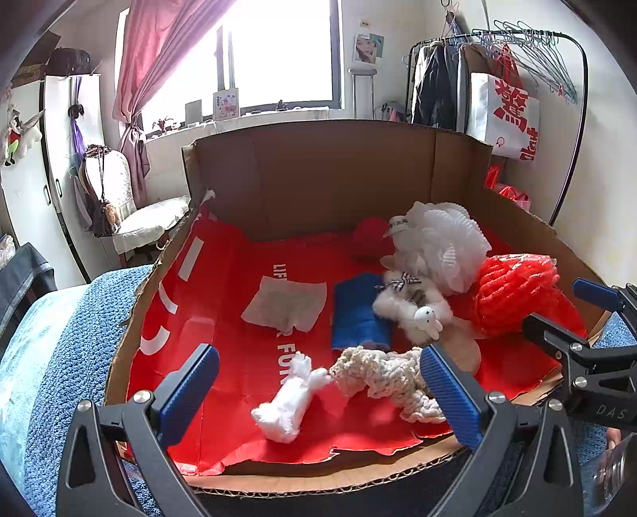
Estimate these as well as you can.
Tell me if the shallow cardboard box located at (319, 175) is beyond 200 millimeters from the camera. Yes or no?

Yes.

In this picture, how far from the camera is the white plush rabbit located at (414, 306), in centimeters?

Its depth is about 16 centimeters.

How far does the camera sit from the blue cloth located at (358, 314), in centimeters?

It's 17 centimeters away.

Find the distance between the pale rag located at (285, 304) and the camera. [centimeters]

The camera is 19 centimeters from the pale rag located at (285, 304).

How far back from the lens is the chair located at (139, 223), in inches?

47 inches.

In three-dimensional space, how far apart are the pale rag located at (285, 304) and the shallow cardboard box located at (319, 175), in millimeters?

Around 152 millimeters, point to point.

